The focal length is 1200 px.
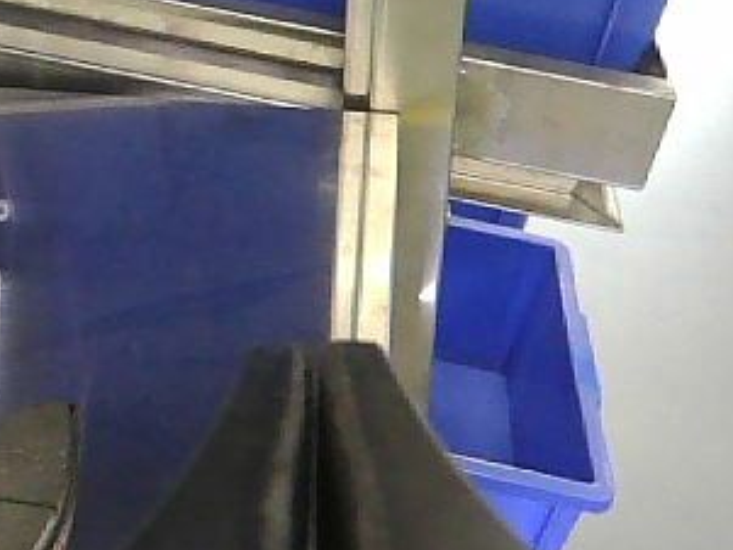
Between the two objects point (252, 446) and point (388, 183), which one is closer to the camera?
point (252, 446)

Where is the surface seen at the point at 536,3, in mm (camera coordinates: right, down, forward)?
(104, -166, 727)

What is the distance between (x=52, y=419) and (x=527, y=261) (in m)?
0.980

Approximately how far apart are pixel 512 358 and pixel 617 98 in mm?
749

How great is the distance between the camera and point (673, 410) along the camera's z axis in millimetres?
1652

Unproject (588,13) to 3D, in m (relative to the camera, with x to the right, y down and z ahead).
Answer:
(0.130, -0.153, 0.698)

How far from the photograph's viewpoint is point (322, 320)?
20.74 inches

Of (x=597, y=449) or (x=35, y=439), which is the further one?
(x=597, y=449)

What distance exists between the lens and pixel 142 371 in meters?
0.495

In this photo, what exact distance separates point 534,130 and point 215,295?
259 millimetres

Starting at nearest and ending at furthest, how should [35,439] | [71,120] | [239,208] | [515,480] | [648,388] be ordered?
[35,439] → [239,208] → [71,120] → [515,480] → [648,388]

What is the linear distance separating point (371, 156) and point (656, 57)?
208mm

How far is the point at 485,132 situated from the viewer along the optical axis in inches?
27.92

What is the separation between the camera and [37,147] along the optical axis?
623mm

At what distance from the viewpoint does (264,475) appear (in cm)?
9.2

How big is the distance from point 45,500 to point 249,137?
0.893ft

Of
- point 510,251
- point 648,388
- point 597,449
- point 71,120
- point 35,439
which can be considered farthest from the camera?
point 648,388

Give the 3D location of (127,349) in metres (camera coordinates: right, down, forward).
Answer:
(-0.099, 0.031, 0.505)

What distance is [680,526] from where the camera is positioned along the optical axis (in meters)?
1.495

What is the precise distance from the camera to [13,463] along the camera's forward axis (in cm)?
43.3

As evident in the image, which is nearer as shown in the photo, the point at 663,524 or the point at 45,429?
the point at 45,429

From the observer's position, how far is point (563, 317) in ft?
4.256

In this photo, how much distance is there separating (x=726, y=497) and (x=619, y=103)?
0.962m
